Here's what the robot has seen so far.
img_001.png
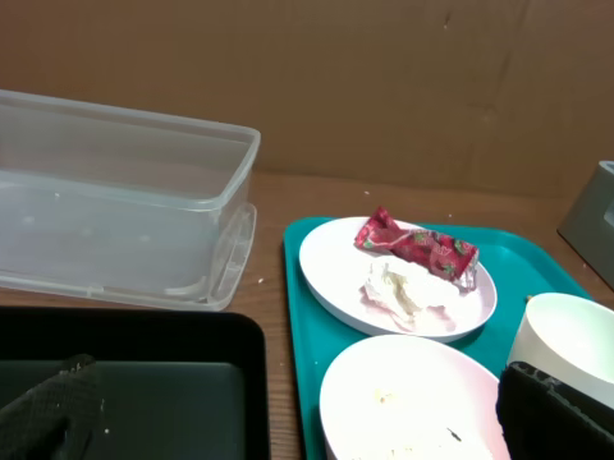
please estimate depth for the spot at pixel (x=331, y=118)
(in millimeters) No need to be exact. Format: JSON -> {"result_mm": 579}
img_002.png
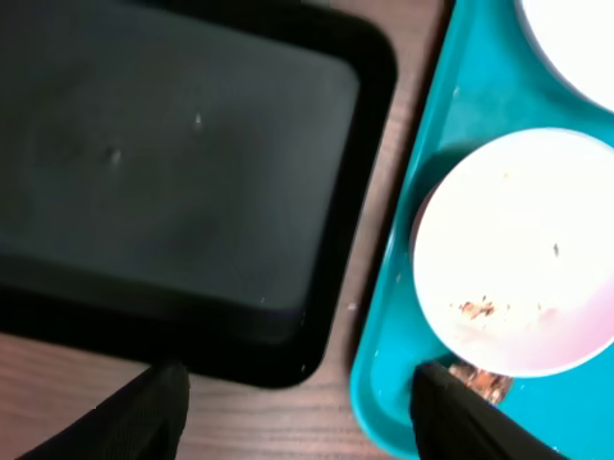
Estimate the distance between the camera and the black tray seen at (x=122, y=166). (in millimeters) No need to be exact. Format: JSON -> {"result_mm": 227}
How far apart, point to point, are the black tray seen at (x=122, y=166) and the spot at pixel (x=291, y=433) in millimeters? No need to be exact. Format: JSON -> {"result_mm": 188}
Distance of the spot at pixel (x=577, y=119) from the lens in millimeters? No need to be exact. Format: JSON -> {"result_mm": 240}
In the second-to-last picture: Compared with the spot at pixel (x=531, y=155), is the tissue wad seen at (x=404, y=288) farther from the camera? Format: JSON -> {"result": false}
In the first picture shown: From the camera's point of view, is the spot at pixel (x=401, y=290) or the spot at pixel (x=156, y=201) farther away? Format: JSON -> {"result": "spot at pixel (x=401, y=290)"}
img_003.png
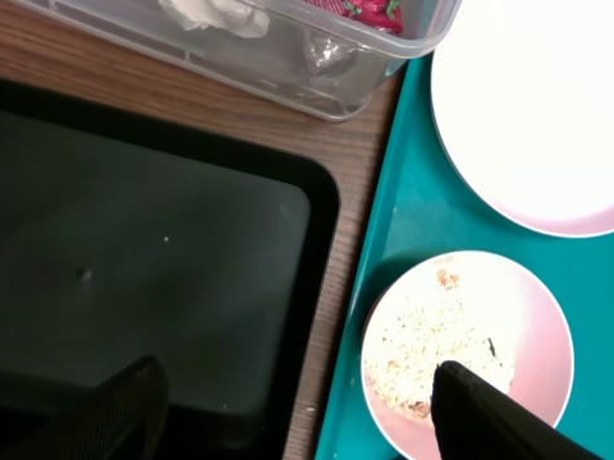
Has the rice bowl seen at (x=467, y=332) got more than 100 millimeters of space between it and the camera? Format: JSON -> {"result": true}
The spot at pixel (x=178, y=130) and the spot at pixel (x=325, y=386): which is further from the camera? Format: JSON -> {"result": "spot at pixel (x=325, y=386)"}
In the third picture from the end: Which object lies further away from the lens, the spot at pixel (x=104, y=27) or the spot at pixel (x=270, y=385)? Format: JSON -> {"result": "spot at pixel (x=104, y=27)"}
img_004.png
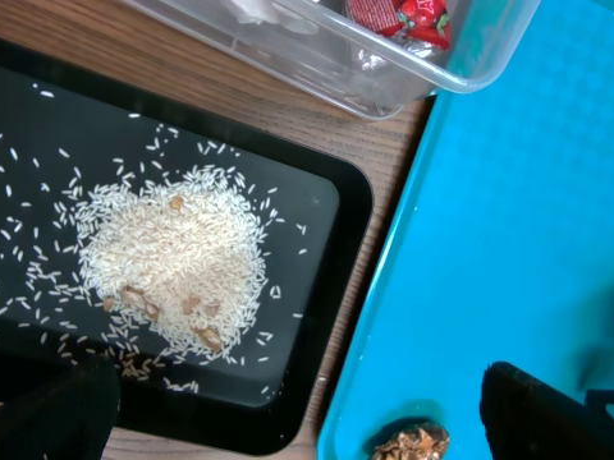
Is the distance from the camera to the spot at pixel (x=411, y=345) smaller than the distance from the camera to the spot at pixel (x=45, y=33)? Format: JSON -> {"result": false}
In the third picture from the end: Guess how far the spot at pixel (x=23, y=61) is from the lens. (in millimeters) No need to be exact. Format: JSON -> {"result_mm": 217}
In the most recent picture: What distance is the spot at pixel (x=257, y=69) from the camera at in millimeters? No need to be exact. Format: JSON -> {"result_mm": 268}
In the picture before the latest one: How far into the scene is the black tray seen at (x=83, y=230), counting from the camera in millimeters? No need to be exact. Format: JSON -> {"result_mm": 245}
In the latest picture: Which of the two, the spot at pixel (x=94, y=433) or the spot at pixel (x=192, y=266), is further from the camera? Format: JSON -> {"result": "spot at pixel (x=192, y=266)"}
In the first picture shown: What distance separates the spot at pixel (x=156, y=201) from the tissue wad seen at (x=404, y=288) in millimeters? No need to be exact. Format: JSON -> {"result_mm": 208}
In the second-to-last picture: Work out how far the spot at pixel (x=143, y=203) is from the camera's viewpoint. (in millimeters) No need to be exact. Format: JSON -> {"result_mm": 250}
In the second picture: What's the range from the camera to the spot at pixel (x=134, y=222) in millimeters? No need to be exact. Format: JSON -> {"result_mm": 231}
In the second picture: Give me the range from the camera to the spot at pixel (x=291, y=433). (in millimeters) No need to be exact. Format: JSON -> {"result_mm": 256}
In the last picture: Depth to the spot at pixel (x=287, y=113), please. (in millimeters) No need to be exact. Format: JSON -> {"result_mm": 273}
